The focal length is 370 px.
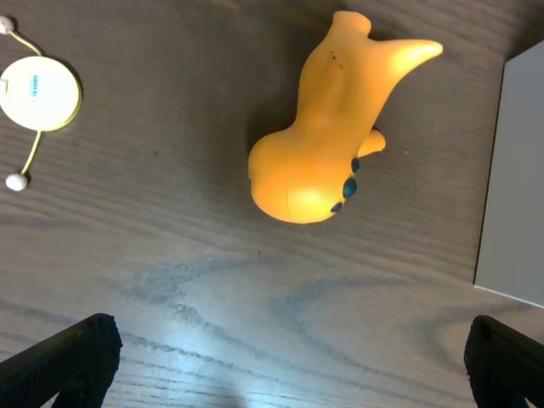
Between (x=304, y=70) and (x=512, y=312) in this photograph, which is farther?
(x=512, y=312)

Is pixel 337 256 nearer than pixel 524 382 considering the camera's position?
No

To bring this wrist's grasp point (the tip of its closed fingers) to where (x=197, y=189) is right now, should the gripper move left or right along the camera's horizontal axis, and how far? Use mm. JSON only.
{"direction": "left", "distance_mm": 57}

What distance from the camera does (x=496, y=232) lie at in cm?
26.9

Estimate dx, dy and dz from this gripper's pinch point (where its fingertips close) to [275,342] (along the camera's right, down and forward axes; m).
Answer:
(0.000, 0.069, 0.177)

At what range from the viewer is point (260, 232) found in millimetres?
274

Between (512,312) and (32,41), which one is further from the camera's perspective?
(512,312)

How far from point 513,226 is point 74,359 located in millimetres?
273

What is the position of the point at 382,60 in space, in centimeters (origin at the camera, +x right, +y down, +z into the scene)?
(6.8, -8.8, 22.3)

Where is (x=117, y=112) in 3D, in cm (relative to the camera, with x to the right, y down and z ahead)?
(-11.1, -6.6, 26.9)

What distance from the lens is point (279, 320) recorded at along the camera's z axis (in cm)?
27.3

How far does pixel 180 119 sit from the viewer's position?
27.2 centimetres

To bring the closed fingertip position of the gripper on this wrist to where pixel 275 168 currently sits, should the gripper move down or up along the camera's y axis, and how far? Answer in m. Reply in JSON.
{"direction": "up", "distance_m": 0.055}

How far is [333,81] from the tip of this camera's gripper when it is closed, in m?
0.160

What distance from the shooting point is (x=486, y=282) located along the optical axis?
270 millimetres

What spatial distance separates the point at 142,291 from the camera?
0.873ft

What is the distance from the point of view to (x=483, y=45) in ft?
0.959

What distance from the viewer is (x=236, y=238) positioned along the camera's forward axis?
0.272 metres

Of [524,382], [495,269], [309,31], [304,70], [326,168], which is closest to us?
[524,382]

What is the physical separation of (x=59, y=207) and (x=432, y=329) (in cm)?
29.1

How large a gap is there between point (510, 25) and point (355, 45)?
17.2cm

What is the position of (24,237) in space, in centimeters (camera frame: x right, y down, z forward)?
(-17.2, 2.3, 26.1)

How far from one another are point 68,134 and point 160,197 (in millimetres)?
78

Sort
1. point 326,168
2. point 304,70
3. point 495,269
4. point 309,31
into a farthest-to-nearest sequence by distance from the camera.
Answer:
1. point 309,31
2. point 495,269
3. point 304,70
4. point 326,168

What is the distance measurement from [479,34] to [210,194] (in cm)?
25.3

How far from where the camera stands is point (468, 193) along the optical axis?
11.32 inches

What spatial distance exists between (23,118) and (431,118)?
29.8cm
